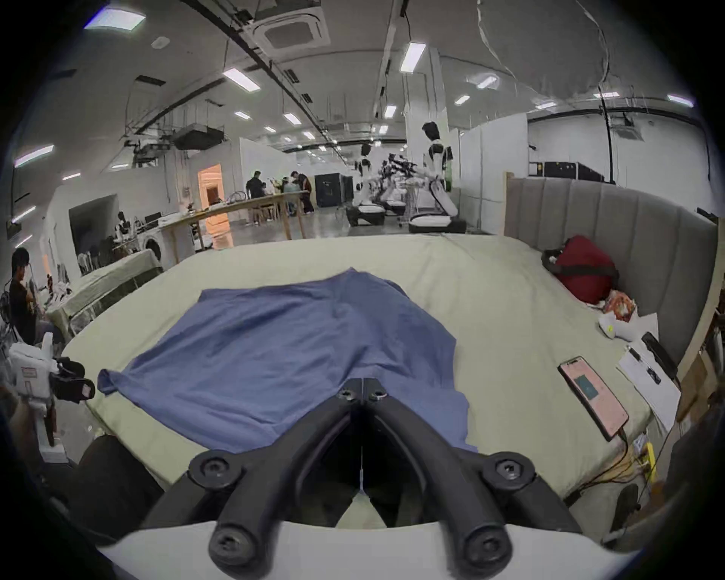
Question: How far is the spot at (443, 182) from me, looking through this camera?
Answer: 2.21 m

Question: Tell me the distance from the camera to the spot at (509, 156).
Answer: 1.92 m

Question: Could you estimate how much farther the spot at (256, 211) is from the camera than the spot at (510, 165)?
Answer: 3.90 m

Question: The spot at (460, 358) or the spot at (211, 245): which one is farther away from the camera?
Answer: The spot at (211, 245)

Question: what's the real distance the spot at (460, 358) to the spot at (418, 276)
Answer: 0.32 m

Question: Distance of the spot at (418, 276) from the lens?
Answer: 0.59 m

